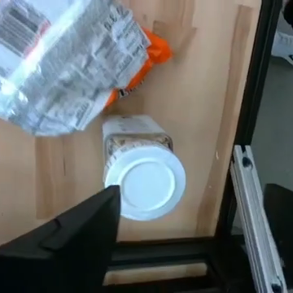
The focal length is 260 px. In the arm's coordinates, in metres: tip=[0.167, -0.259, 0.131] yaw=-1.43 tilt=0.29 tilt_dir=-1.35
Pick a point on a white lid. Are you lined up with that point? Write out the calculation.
White lid: at (143, 186)
Spot straight below the gripper: (170, 165)
Error right in the image ~ -0.015 m
Error up in the image ~ -0.009 m
Image right, in the arm's axes = (cos(yaw), sin(yaw)) = (cos(-1.43), sin(-1.43)) = (0.140, -0.990)
Image up, in the arm's axes = (-sin(yaw), cos(yaw)) = (0.990, 0.140)
Move = error right * image right + error up * image up = -0.015 * (0.140, -0.990) + (-0.009) * (0.990, 0.140) = (-0.011, 0.014) m
Goal = tip + move = (0.167, -0.259) + (-0.011, 0.014) = (0.156, -0.245) m
Length of the move = sqrt((-0.011)**2 + 0.014**2) = 0.018 m
Lined up (within 0.02 m)? 0.018 < 0.02, so yes
